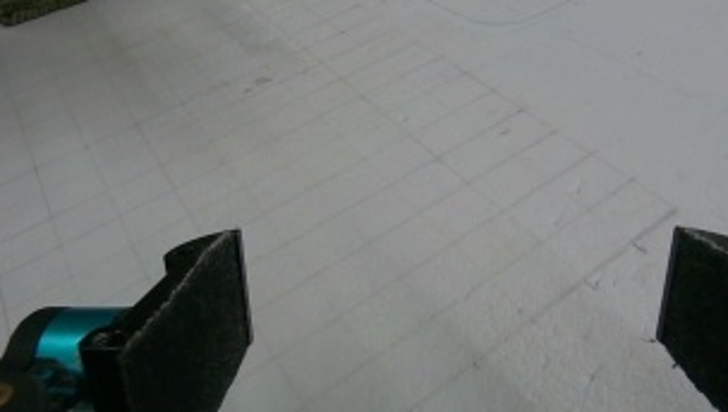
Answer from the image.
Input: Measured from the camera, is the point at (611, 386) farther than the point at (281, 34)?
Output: no
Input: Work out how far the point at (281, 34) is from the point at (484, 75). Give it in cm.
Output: 12.2
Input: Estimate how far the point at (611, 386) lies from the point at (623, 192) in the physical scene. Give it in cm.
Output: 7.7
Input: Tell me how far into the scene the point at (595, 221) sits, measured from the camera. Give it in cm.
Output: 17.9
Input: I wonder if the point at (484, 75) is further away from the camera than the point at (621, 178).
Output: yes
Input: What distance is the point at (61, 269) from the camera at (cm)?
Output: 20.3
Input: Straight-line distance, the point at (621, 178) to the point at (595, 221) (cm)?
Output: 2.5
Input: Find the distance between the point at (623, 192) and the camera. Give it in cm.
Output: 18.5
